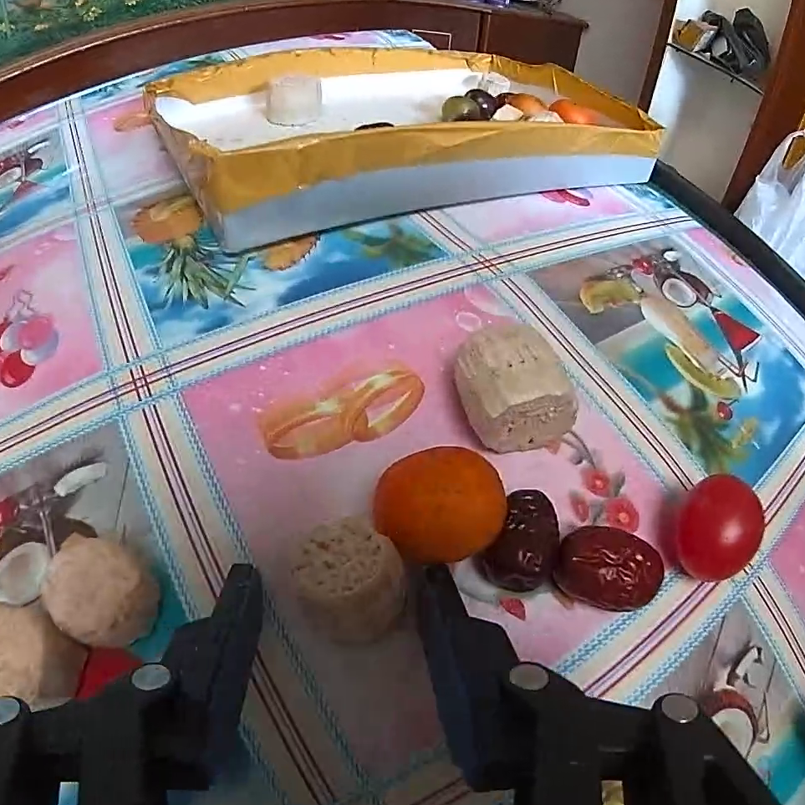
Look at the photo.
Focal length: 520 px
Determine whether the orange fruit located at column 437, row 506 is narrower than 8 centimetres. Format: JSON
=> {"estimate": true}
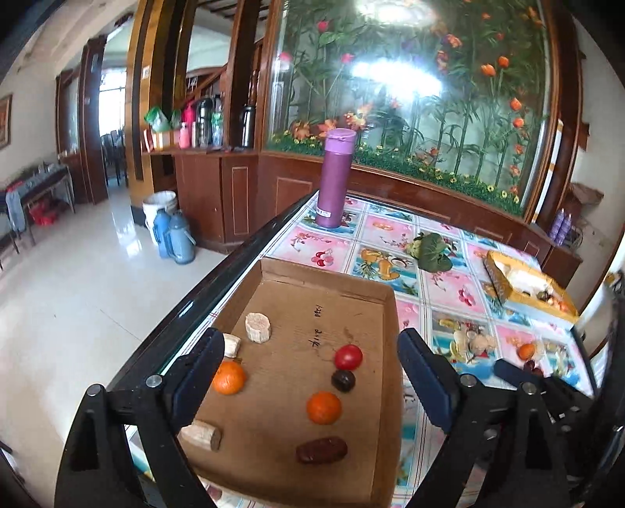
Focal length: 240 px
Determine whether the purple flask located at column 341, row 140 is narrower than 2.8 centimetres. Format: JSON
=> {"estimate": false}
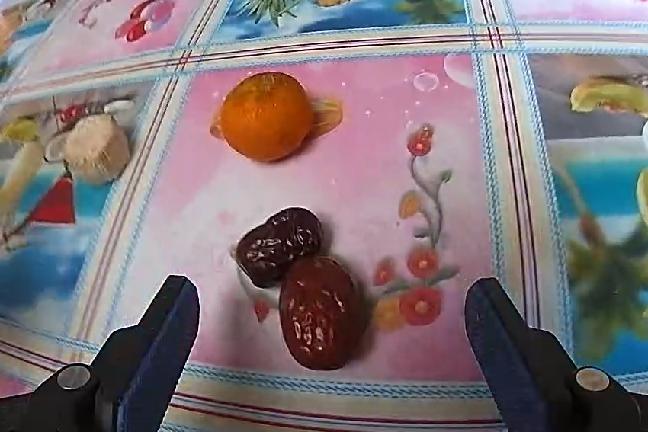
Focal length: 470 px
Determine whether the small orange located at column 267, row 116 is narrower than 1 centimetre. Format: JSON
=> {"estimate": false}
